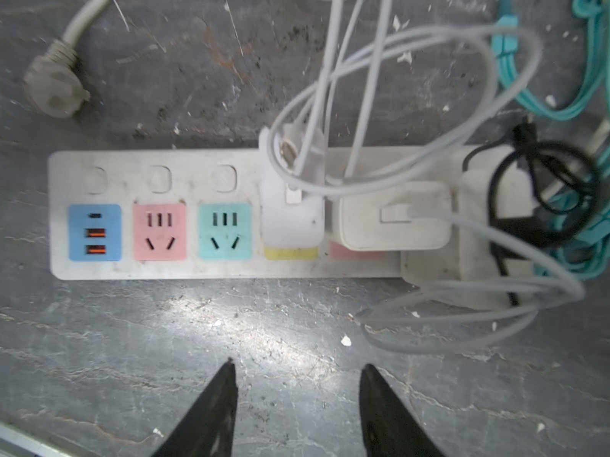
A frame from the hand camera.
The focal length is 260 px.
If this photo were mirrored horizontally, which would appear on the right, the white plug seen at (291, 221) or the power strip seen at (186, 158)?
[a] the white plug
[b] the power strip
Answer:
[b] the power strip
If the frame were rotated by two half-turns, where would the white plug seen at (291, 221) sit relative to the power strip seen at (186, 158), right or left?
[a] right
[b] left
Answer:
[a] right
